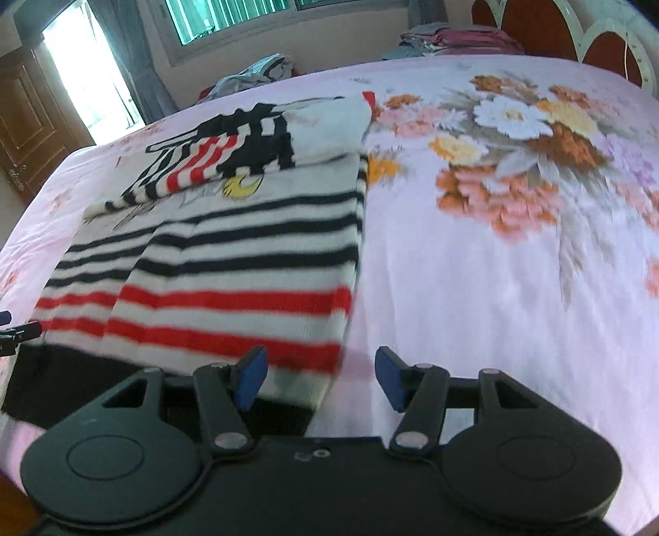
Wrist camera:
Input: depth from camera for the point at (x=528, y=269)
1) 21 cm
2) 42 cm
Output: 1) 21 cm
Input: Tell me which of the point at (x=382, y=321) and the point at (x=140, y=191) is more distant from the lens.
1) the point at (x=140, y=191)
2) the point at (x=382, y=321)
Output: 1) the point at (x=140, y=191)
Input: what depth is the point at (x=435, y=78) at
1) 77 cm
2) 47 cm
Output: 2) 47 cm
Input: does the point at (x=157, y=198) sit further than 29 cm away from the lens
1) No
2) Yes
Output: 2) Yes
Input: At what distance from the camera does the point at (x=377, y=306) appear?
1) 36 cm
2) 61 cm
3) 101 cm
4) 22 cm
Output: 4) 22 cm
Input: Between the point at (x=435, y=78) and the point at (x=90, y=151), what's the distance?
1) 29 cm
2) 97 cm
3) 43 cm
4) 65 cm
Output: 2) 97 cm
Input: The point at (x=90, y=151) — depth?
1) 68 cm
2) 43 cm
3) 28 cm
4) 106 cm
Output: 1) 68 cm
